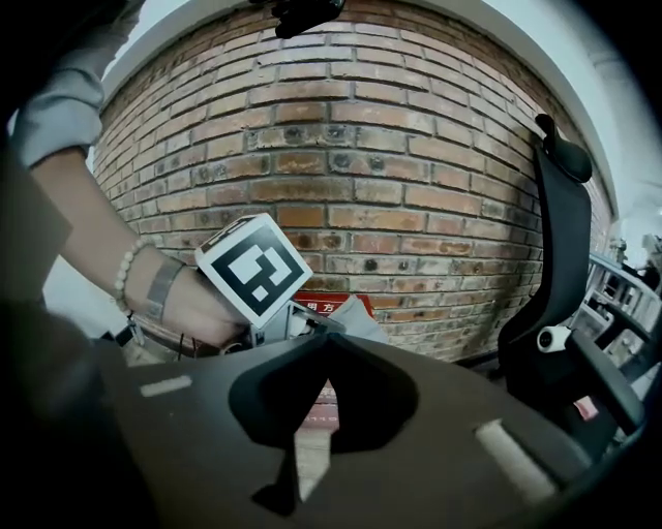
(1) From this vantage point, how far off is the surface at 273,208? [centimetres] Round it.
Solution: 34 cm
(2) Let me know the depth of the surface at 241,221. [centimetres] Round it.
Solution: 13 cm
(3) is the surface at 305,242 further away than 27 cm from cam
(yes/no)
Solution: Yes
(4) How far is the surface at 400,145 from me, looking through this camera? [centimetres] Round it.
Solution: 28 cm
